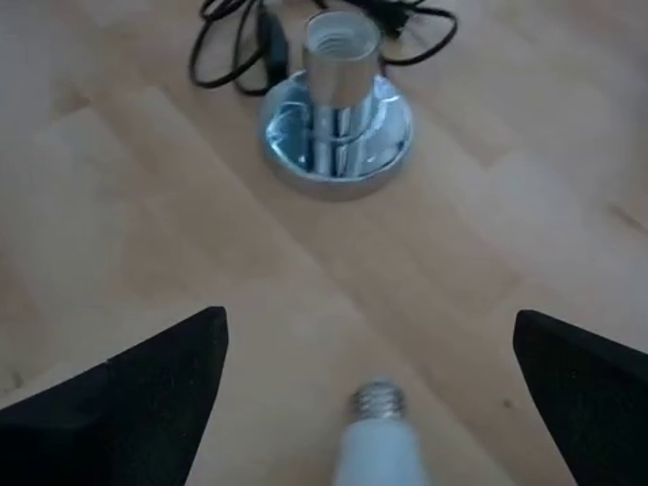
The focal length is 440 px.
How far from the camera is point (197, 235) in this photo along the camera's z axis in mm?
250

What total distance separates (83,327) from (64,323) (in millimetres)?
10

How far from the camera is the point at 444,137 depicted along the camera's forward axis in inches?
11.55

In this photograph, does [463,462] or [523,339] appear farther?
[463,462]

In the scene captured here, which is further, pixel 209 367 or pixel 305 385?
pixel 305 385

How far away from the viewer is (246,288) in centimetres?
23.6

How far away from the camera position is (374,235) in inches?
10.04

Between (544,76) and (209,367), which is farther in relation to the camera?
(544,76)

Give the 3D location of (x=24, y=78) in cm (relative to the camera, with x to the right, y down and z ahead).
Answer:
(-20.4, -11.2, 30.1)

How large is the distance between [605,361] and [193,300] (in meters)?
0.196

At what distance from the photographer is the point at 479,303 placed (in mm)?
238

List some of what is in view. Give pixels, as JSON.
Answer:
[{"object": "lightbulb", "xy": [370, 439]}]

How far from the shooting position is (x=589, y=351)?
7.9 cm

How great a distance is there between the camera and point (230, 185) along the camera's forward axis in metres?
0.267

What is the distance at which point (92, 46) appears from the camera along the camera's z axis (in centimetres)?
31.9

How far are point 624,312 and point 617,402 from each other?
0.669ft

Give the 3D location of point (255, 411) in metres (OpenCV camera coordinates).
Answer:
(-0.032, 0.079, 0.207)

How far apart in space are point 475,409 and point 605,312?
0.096m
